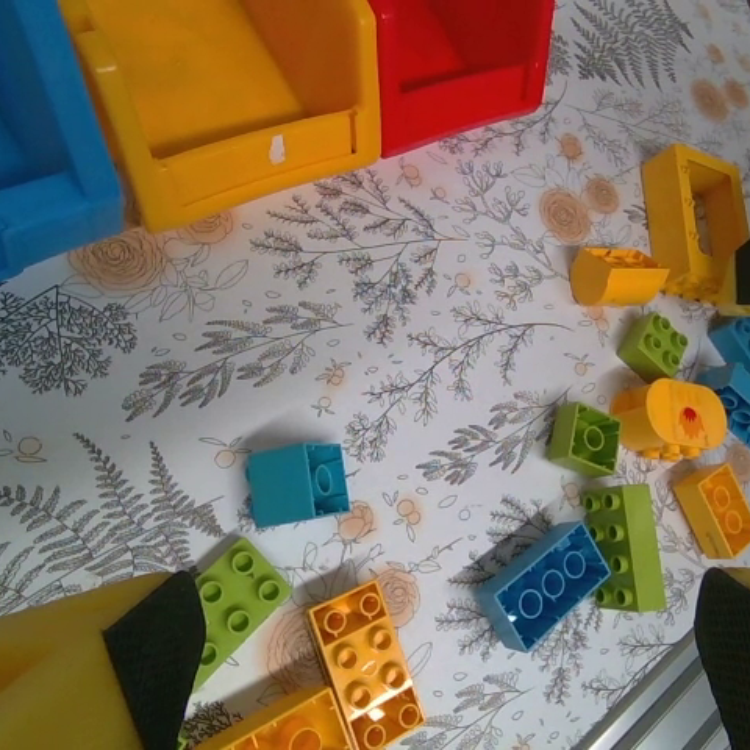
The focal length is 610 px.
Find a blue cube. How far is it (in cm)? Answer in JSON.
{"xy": [296, 480], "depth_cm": 24.8}
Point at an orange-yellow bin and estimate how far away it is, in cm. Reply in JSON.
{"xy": [233, 102], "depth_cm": 30.8}
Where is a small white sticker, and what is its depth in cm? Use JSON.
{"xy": [278, 152], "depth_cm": 27.2}
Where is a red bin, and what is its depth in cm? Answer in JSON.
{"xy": [461, 63], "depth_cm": 37.7}
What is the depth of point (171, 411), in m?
0.261
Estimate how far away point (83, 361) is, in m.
0.251
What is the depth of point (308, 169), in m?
0.285
